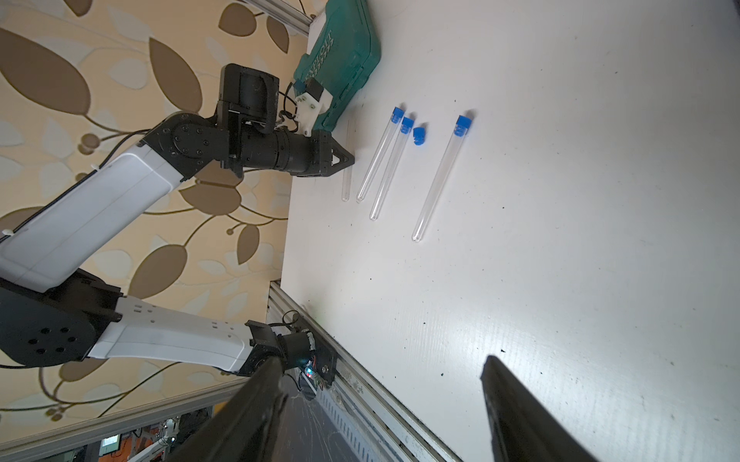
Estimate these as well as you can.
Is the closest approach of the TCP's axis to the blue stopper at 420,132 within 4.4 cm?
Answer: Nope.
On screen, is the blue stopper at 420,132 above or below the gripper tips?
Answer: Above.
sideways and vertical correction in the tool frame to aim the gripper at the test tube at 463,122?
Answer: Right by 10.1 cm and up by 5.3 cm.
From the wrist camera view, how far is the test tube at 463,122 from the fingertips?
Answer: 28.7 cm.
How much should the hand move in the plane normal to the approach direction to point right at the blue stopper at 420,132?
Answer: Right by 5.8 cm and up by 3.5 cm.
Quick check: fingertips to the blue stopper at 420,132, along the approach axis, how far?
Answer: 31.7 cm.
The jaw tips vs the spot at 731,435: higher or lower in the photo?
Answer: Higher.
